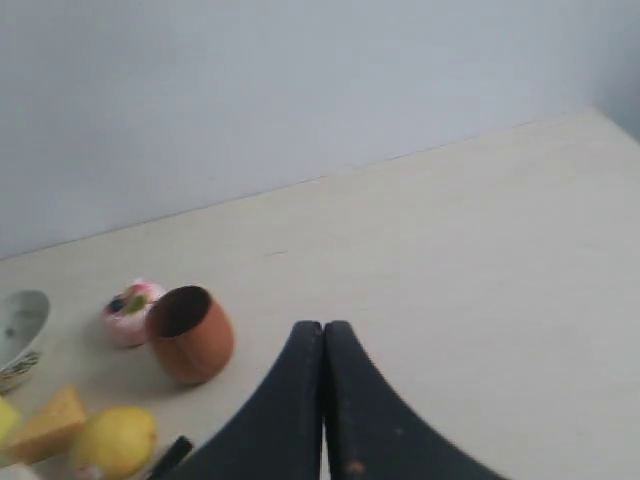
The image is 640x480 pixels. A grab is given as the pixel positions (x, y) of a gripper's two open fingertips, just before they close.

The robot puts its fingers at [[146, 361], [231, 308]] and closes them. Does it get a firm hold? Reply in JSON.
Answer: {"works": true}

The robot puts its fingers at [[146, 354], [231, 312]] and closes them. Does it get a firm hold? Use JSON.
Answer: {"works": true}

